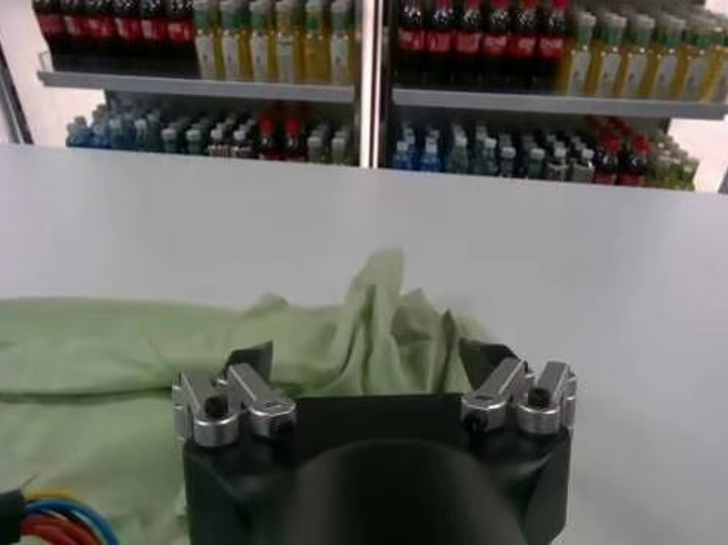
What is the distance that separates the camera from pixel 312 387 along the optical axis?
287mm

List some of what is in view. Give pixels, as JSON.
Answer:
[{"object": "shirt", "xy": [346, 333]}]

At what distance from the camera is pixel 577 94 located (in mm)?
1241

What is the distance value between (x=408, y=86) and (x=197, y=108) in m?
0.714

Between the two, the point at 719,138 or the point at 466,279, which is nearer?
the point at 466,279

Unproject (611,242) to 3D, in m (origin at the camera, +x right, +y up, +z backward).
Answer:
(0.229, 0.028, -0.441)

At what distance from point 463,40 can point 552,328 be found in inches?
43.28

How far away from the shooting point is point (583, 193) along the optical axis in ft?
1.743

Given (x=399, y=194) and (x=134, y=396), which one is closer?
(x=134, y=396)

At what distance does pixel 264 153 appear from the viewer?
54.43 inches

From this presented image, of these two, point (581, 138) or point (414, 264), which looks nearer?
point (414, 264)

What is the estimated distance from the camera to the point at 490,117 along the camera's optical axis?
149.6 cm

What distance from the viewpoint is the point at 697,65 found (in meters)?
1.169

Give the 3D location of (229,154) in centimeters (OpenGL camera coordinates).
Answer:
(-38.1, 33.3, -138.7)

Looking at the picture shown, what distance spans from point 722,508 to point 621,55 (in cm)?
125.5

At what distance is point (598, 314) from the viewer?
0.348 metres

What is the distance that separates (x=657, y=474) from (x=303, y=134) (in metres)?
1.297

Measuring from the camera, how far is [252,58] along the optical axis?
1.287 meters
